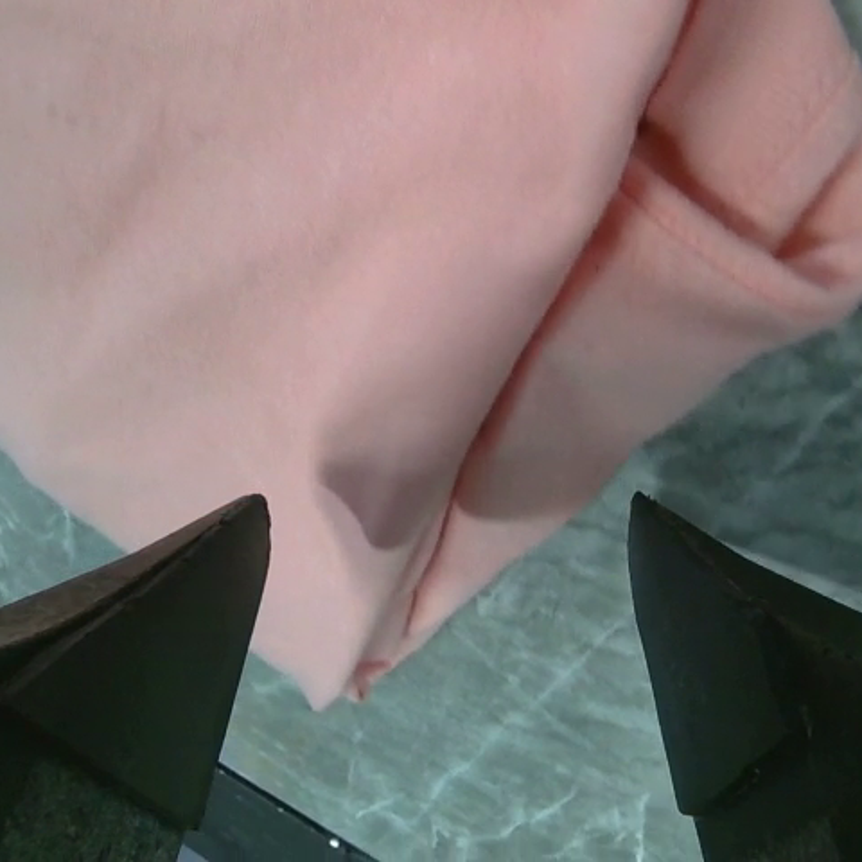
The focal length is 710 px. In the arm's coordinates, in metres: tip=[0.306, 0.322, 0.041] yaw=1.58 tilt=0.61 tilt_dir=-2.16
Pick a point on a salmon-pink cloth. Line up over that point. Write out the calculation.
Salmon-pink cloth: pixel (378, 264)
Going straight down, the gripper lands at: (450, 509)
Error right in the image ~ -0.012 m
Error up in the image ~ 0.052 m
Image right, in the arm's axes = (cos(yaw), sin(yaw)) = (cos(1.58), sin(1.58)) = (-0.009, 1.000)
Image up, in the arm's axes = (-sin(yaw), cos(yaw)) = (-1.000, -0.009)
Move = error right * image right + error up * image up = -0.012 * (-0.009, 1.000) + 0.052 * (-1.000, -0.009) = (-0.052, -0.012) m
Goal = tip + move = (0.306, 0.322) + (-0.052, -0.012) = (0.254, 0.310) m
Length of the move = sqrt((-0.052)**2 + (-0.012)**2) = 0.053 m
Lined up already (within 0.02 m)? 0.053 >= 0.02, so no
